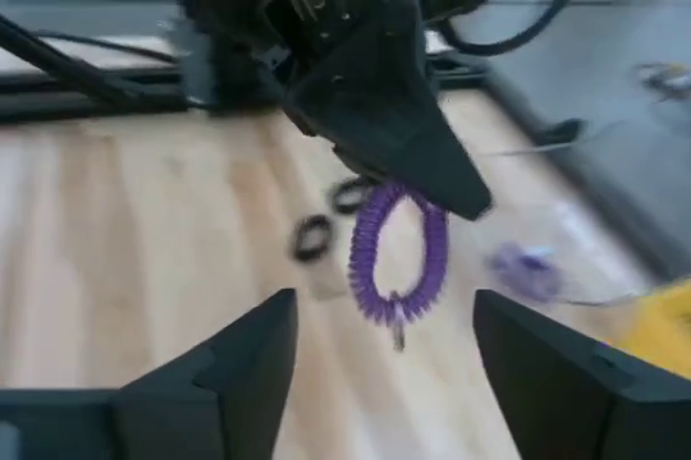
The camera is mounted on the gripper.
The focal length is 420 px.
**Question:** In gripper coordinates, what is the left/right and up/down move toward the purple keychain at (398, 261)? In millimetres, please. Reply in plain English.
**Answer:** The gripper should go 37 mm right and 109 mm down.

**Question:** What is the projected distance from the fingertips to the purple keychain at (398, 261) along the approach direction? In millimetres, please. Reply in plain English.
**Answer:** The purple keychain at (398, 261): 266 mm.

